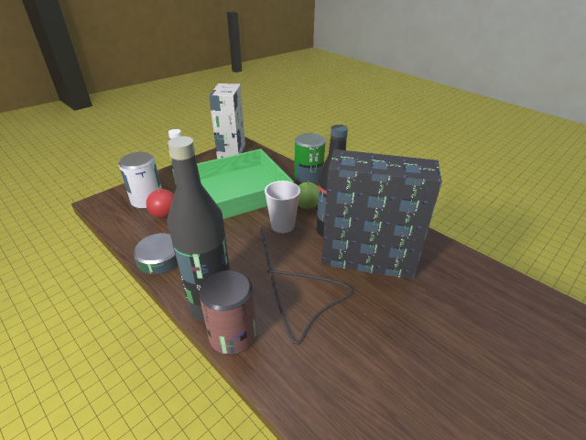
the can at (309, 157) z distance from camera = 888 millimeters
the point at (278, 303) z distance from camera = 634 millimeters
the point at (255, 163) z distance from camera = 1004 millimeters
